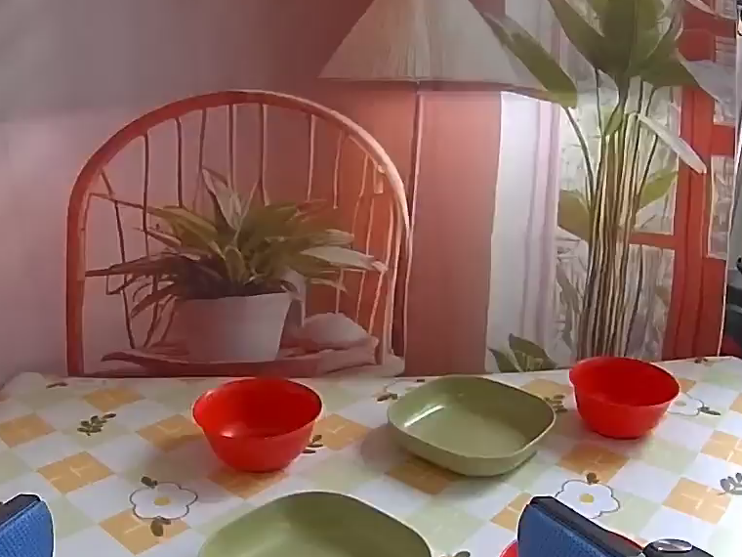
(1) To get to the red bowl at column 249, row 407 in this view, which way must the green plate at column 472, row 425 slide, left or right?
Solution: left
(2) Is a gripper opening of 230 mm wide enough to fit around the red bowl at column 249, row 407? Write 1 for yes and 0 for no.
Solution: 1
